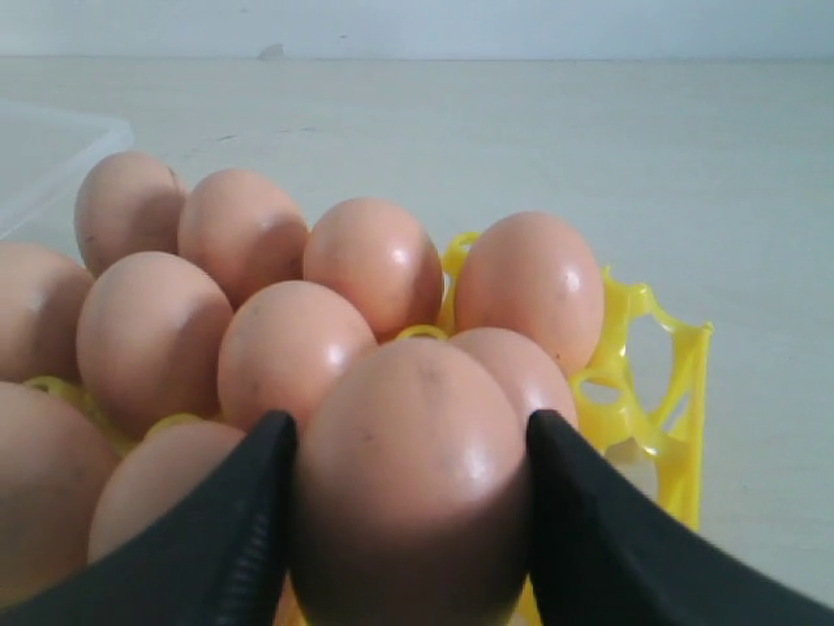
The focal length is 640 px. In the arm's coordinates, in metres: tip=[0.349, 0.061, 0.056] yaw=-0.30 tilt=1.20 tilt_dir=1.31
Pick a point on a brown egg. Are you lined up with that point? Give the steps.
Brown egg: pixel (411, 484)
Going straight down, the gripper lands at: (411, 456)
Error right in the picture: about 0.002 m
Error up in the picture: about -0.020 m
Picture right, in the arm's axes = (cos(yaw), sin(yaw)) = (cos(-0.30), sin(-0.30)) = (0.955, -0.296)
Picture up, in the arm's axes = (-sin(yaw), cos(yaw)) = (0.296, 0.955)
Move = error right * picture right + error up * picture up = 0.002 * (0.955, -0.296) + (-0.020) * (0.296, 0.955) = (-0.004, -0.020) m
Goal = tip + move = (0.349, 0.061) + (-0.004, -0.020) = (0.345, 0.041) m
Distance to move = sqrt((-0.004)^2 + (-0.020)^2) = 0.02040 m
Lined up (within 0.02 m)? 0.02040 >= 0.02, so no
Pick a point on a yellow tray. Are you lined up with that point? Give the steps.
Yellow tray: pixel (652, 378)
Going straight down, the gripper lands at: (411, 456)
Error right in the picture: about 0.078 m
Error up in the picture: about 0.077 m
Picture right, in the arm's axes = (cos(yaw), sin(yaw)) = (cos(-0.30), sin(-0.30)) = (0.955, -0.296)
Picture up, in the arm's axes = (-sin(yaw), cos(yaw)) = (0.296, 0.955)
Move = error right * picture right + error up * picture up = 0.078 * (0.955, -0.296) + 0.077 * (0.296, 0.955) = (0.097, 0.050) m
Goal = tip + move = (0.349, 0.061) + (0.097, 0.050) = (0.446, 0.111) m
Distance to move = sqrt(0.097^2 + 0.050^2) = 0.109 m
Lined up (within 0.02 m)? 0.109 >= 0.02, so no
